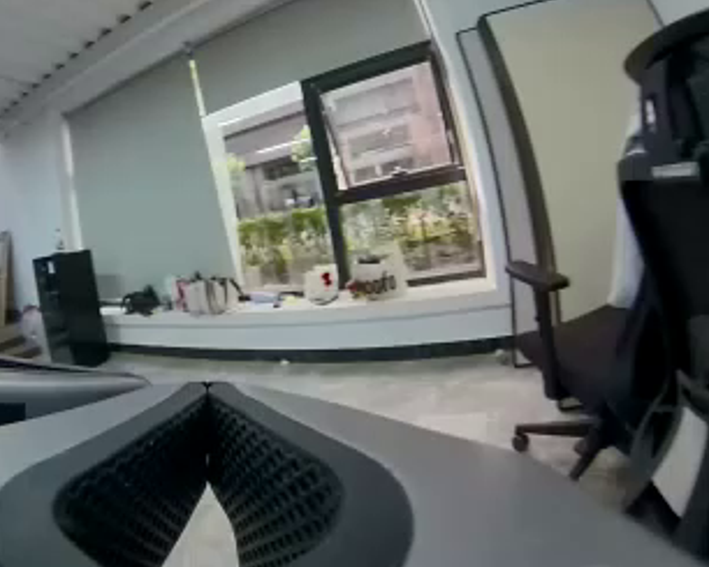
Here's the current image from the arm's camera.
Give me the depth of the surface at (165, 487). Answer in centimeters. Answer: It's about 8.1 cm away.
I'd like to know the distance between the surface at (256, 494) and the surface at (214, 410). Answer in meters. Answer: roughly 0.026 m
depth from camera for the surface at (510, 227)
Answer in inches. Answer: Approximately 68.2 in.
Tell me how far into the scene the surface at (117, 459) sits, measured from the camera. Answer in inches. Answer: Roughly 2.4 in.
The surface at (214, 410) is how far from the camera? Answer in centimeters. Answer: Close to 9.7 cm.
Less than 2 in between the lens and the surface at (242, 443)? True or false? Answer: false
